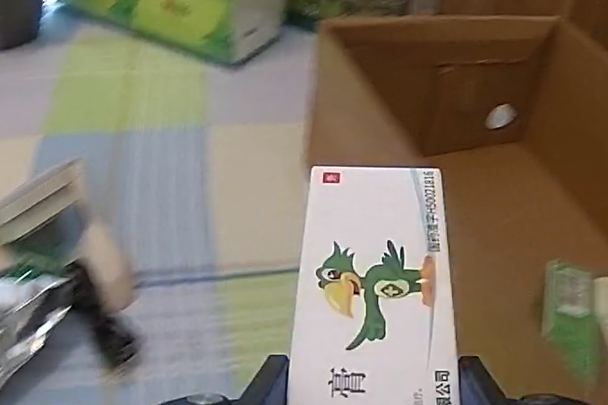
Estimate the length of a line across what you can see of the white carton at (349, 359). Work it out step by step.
Physical size: about 3.6 cm
Opposite edges: (291, 359), (456, 359)
Size in the image = 456 - 291 = 165 px
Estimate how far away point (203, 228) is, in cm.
46.2
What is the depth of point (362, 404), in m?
0.137
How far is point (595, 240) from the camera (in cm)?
51.7
